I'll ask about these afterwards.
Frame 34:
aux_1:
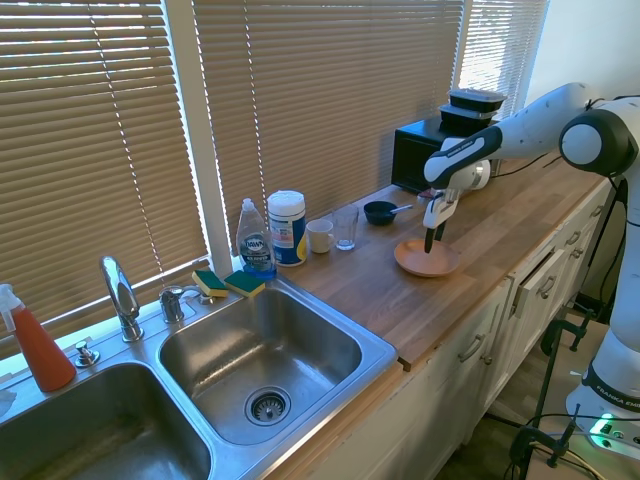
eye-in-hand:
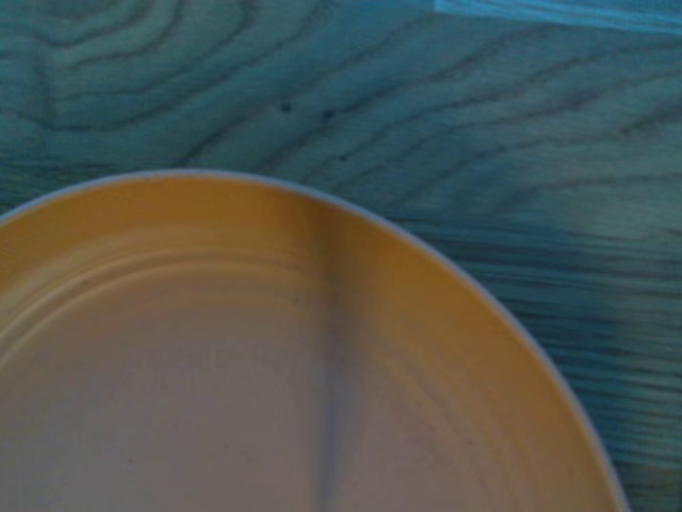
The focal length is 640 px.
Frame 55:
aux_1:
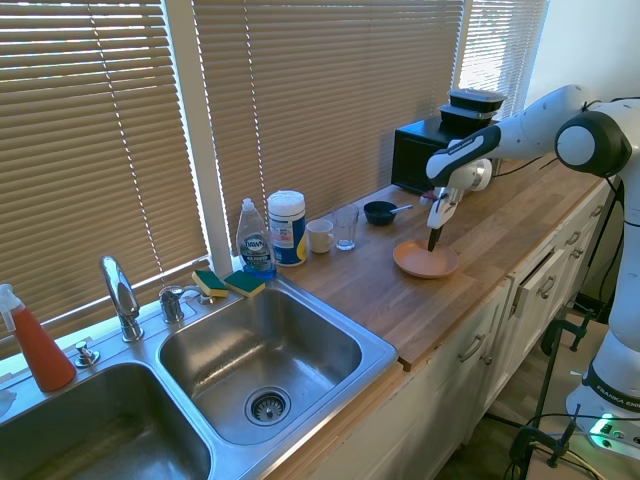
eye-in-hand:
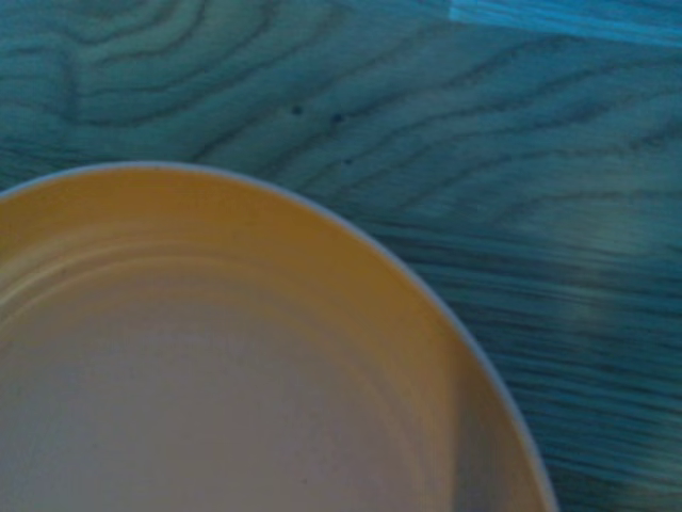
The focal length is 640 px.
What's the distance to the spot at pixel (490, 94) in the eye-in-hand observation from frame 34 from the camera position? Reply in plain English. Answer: Relative to the camera, the spot at pixel (490, 94) in the eye-in-hand observation from frame 34 sits at a depth of 5.7 inches.
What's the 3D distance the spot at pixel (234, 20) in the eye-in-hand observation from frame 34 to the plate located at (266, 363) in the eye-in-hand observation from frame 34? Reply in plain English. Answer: Between the spot at pixel (234, 20) in the eye-in-hand observation from frame 34 and the plate located at (266, 363) in the eye-in-hand observation from frame 34, the distance is 3.3 inches.
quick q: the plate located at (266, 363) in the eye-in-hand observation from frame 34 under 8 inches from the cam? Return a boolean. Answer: true
